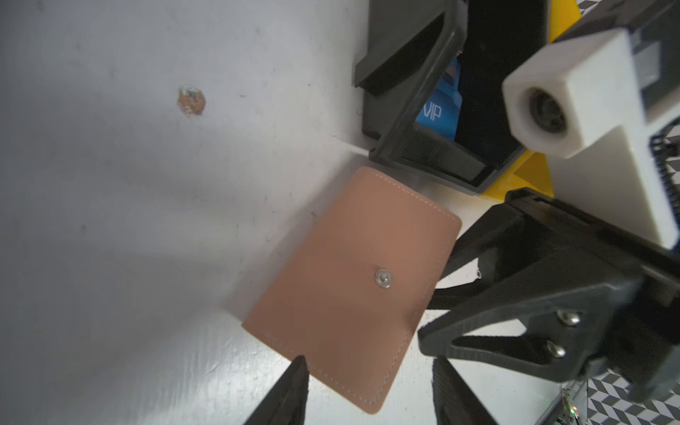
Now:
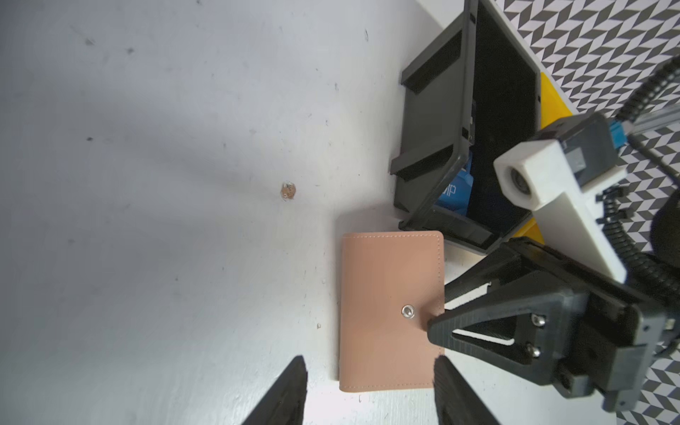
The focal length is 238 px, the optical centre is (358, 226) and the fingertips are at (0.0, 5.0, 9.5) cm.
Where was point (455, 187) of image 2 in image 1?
[440, 108]
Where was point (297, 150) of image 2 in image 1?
[202, 35]
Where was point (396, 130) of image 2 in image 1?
[360, 19]
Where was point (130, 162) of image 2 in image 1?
out of view
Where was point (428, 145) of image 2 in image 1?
[405, 30]
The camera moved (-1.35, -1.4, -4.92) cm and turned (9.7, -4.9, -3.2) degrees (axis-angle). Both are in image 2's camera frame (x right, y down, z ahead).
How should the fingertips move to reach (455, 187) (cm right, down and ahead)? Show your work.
In image 1: (440, 108)
Lens distortion: small, but non-square pixels can throw off triangulation
Depth by eye ≈ 24.6 cm
Right of the camera = (x - centre x) × depth / focal length = (455 - 358) × 24.6 / 238 = 10.0 cm
Down from the camera = (y - centre y) × depth / focal length = (187 - 226) × 24.6 / 238 = -4.0 cm
From the fingertips = (right, down, depth) - fingertips = (10.0, -4.0, 24.6) - (0.0, 5.0, 9.5) = (10.0, -9.0, 15.1) cm
Between the fingers? no
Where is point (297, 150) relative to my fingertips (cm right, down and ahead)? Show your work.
In image 1: (202, 35)
Lens distortion: small
Without the rotation = (202, 35) rotated by (-9.7, 4.9, 3.2) degrees = (252, 94)
Shift in y = 94 - 150 = -56 px
Pixels from centre = 94 - 226 = -132 px
Depth = (focal length × move down - pixels from centre × move ahead) / shift = (238 × (-1.4) - (-132) × (-4.92)) / (-56) = (-333.2 - 649.44) / (-56) = -982.64 / (-56) = 17.5 cm
Right of the camera ≈ -4.5 cm
Down from the camera ≈ -5.3 cm
From the fingertips = (right, down, depth) - fingertips = (-4.5, -5.3, 17.5) - (0.0, 5.0, 9.5) = (-4.5, -10.3, 8.0) cm
Between the fingers? no
